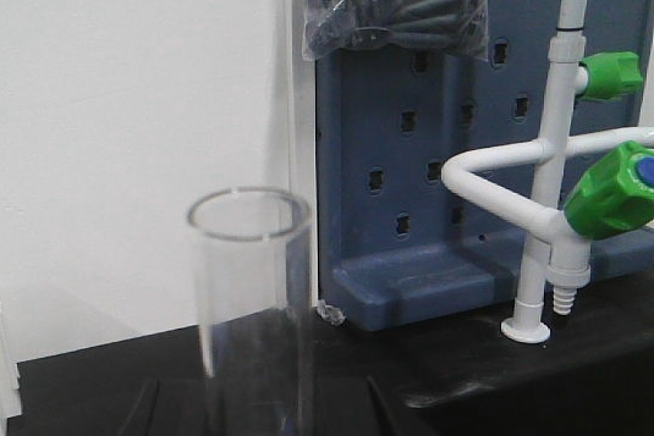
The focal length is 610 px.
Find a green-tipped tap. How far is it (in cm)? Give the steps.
Position in the image: (609, 204)
Endpoints: (608, 154), (608, 236)
Span in the image = 236 - 154 = 82 px
Actual span ≈ 4.5 cm
Depth = focal length × actual span / span in the image = 610 × 4.5 / 82 = 33.5 cm
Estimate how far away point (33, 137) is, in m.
0.55
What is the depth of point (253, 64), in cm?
58.5
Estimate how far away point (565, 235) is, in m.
0.37
